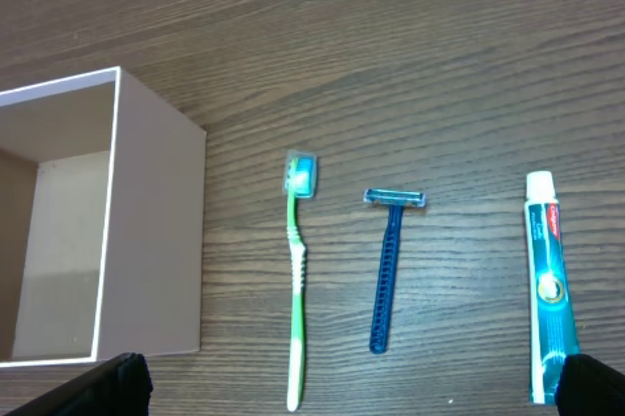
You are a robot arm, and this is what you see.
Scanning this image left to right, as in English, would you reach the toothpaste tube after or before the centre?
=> after
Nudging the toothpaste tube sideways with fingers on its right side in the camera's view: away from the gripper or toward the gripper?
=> toward the gripper
